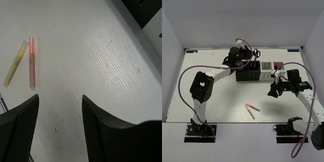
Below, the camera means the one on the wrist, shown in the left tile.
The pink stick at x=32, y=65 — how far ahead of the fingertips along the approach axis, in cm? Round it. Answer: 14 cm
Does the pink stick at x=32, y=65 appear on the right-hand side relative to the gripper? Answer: No
